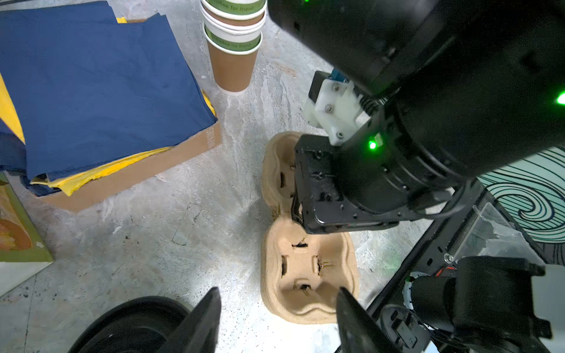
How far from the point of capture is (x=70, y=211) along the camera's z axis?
0.239 meters

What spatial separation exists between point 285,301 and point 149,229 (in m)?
0.193

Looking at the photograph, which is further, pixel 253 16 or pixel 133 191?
pixel 133 191

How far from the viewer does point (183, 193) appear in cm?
28.5

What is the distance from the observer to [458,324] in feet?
0.683

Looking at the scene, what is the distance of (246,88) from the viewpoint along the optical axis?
0.378 m

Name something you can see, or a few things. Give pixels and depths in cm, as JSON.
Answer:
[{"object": "round black lid", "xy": [131, 326], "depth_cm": 13.1}, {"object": "grey table", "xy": [171, 220], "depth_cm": 26.9}, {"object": "shallow cardboard tray", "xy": [137, 171], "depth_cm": 24.8}]

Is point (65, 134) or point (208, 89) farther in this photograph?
point (208, 89)

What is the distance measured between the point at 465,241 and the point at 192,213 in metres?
0.481

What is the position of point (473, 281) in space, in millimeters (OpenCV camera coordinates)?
(209, 100, 211)

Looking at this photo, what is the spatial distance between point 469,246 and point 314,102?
16.18 inches

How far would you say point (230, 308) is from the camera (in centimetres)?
24.9

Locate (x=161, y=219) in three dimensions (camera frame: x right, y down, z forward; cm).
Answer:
(-15.7, 4.7, 26.7)

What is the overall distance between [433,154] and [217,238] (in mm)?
256

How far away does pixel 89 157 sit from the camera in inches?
8.82

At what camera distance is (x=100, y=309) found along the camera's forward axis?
22.1cm

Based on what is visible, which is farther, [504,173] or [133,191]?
[504,173]

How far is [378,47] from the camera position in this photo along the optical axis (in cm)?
7.2
